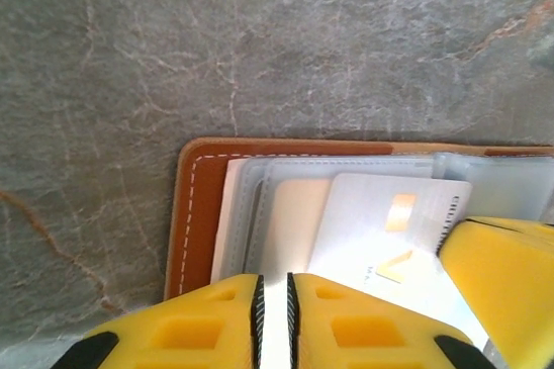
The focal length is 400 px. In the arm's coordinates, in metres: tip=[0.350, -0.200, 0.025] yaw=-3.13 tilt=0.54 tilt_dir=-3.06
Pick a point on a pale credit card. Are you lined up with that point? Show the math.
Pale credit card: pixel (391, 219)
Spot straight below the gripper: (259, 272)
Offset right in the picture ≈ 0.041 m
Offset up in the picture ≈ 0.004 m
Picture right, in the arm's axes = (cos(yaw), sin(yaw)) = (cos(-3.13), sin(-3.13)) = (-1.000, -0.012)
Picture up, in the arm's axes = (-sin(yaw), cos(yaw)) = (0.012, -1.000)
Move = offset right × picture right + offset up × picture up = 0.041 × (-1.000, -0.012) + 0.004 × (0.012, -1.000) = (-0.041, -0.004) m
New position = tip + move = (0.350, -0.200) + (-0.041, -0.004) = (0.309, -0.204) m
Length of the move = √((-0.041)² + (-0.004)²) = 0.041 m
Lined up (within 0.02 m)? 0.041 ≥ 0.02, so no
